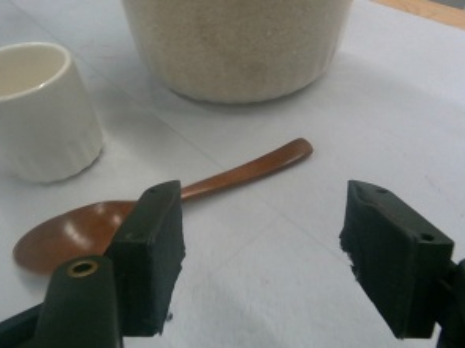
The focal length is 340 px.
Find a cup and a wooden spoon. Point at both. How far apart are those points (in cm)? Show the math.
Cup: at (19, 77), depth: about 21.7 cm
Wooden spoon: at (73, 235), depth: about 18.0 cm
Difference in the image plane: about 10.9 cm
Depth difference = 21.7 - 18.0 = 3.7 cm
Total distance = sqrt(difference in the image plane^2 + depth difference^2) = sqrt(10.9^2 + 3.7^2) = 11.5 cm
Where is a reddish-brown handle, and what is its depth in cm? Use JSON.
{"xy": [296, 151], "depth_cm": 22.8}
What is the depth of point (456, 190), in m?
0.206
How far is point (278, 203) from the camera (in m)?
0.206
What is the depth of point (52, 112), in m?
0.189
